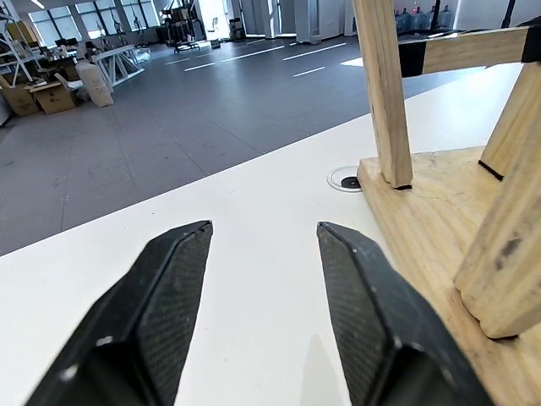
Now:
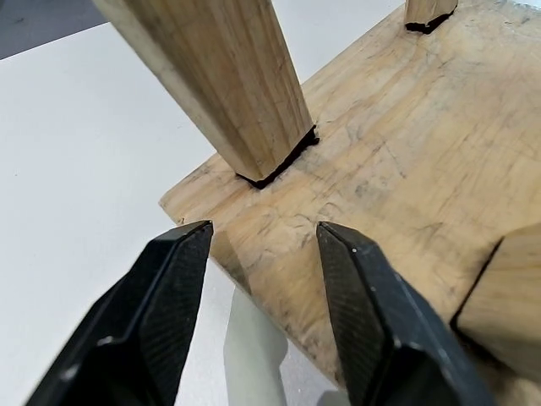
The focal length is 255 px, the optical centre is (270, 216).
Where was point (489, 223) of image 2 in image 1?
out of view
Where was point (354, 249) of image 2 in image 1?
on the gripper
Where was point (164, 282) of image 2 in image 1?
on the gripper
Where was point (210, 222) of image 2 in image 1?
on the gripper
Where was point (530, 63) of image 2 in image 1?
[433, 259]
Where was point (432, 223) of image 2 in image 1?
out of view
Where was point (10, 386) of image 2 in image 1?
out of view
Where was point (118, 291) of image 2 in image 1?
on the gripper
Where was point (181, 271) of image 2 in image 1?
on the gripper
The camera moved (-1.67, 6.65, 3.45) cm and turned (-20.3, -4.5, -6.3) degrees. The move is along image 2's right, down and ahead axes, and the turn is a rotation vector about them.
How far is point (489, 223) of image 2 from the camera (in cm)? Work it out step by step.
Same point in image 1: out of view, so can't triangulate
Depth ~ 9.9 cm
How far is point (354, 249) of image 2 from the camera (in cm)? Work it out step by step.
Same point in image 1: it moves with the camera, so can't triangulate
Depth ~ 6.9 cm
